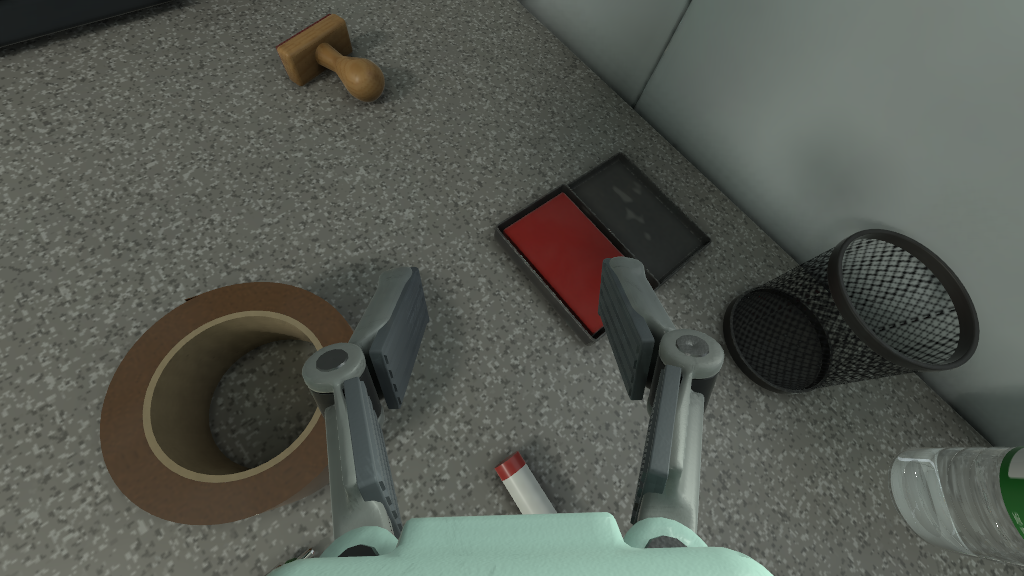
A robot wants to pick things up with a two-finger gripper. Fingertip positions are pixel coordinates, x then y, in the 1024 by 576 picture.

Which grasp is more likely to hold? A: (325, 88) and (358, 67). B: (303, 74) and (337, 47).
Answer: A

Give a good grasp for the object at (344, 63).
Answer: [[293, 86], [353, 40]]

